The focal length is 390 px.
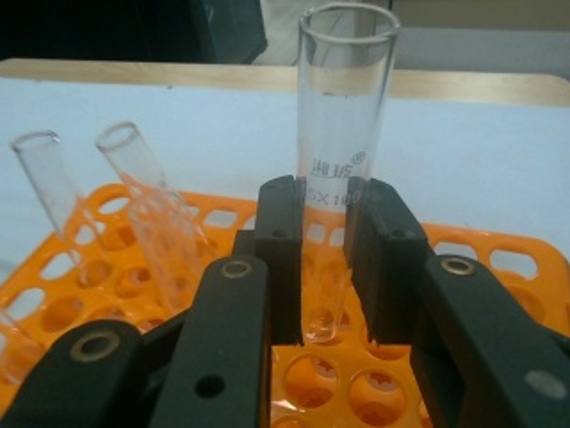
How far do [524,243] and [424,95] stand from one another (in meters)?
0.27

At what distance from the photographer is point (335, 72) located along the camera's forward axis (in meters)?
0.06

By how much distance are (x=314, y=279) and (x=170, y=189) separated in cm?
8.4

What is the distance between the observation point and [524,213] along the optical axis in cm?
23.4

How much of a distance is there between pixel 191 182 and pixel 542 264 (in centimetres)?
23.6

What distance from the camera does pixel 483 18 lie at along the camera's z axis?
1.34m

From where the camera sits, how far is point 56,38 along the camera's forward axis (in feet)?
3.87

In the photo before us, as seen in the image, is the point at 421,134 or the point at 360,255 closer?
the point at 360,255

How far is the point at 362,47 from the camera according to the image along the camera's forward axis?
61 millimetres

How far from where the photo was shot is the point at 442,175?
27.0cm

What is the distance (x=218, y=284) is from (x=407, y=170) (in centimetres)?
23.8

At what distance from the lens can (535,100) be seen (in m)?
0.35

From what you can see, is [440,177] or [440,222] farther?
[440,177]

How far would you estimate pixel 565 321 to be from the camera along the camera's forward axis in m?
0.13

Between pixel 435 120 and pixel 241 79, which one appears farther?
pixel 241 79

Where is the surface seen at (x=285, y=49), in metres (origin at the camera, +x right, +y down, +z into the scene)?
(0.007, -0.913, 2.139)

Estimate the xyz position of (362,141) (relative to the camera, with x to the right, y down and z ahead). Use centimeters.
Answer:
(1.5, -1.4, 7.2)
